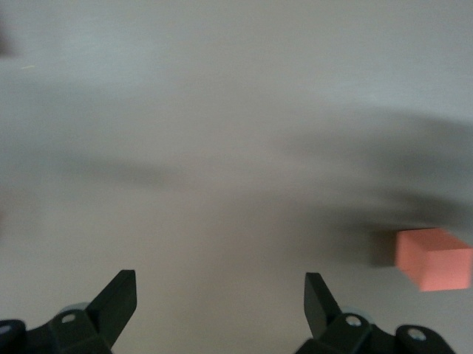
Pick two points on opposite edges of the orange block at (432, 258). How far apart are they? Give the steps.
Real span ≈ 8.5 cm
Edges: (431, 229), (435, 291)
Span in pixels = sqrt((435 - 431)^2 + (291 - 229)^2) = 62 px
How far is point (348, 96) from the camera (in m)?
0.365
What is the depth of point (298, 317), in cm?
45.6
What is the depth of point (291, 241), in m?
0.420
